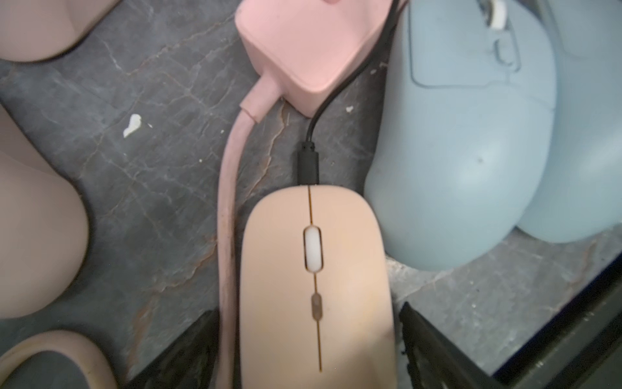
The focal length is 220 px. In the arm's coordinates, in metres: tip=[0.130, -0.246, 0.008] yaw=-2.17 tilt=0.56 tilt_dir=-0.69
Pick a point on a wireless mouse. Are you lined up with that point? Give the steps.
Wireless mouse: at (316, 286)
Where the gripper would land: (309, 319)
Error right in the image ≈ 0.001 m
Error up in the image ≈ 0.018 m
Image right, in the arm's axes = (cos(yaw), sin(yaw)) = (cos(-2.17), sin(-2.17)) = (-0.564, -0.826)
Image up, in the arm's axes = (-sin(yaw), cos(yaw)) = (0.826, -0.564)
Move = error right · image right + error up · image up = 0.001 · (-0.564, -0.826) + 0.018 · (0.826, -0.564) = (0.014, -0.011) m
Goal = tip + move = (0.130, -0.246) + (0.014, -0.011) = (0.144, -0.257) m
Distance to move = √(0.014² + (-0.011)²) = 0.018 m
Lined up (within 0.02 m)? 0.018 < 0.02, so yes
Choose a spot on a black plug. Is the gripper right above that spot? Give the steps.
Black plug: at (308, 165)
Where the gripper would land: (309, 319)
Error right in the image ≈ 0.000 m
Error up in the image ≈ 0.063 m
Image right, in the arm's axes = (cos(yaw), sin(yaw)) = (cos(-2.17), sin(-2.17)) = (-0.564, -0.826)
Image up, in the arm's axes = (-sin(yaw), cos(yaw)) = (0.826, -0.564)
Move = error right · image right + error up · image up = 0.000 · (-0.564, -0.826) + 0.063 · (0.826, -0.564) = (0.052, -0.036) m
Goal = tip + move = (0.130, -0.246) + (0.052, -0.036) = (0.182, -0.282) m
Distance to move = √(0.052² + (-0.036)²) = 0.063 m
Lined up (within 0.02 m)? 0.063 ≥ 0.02, so no
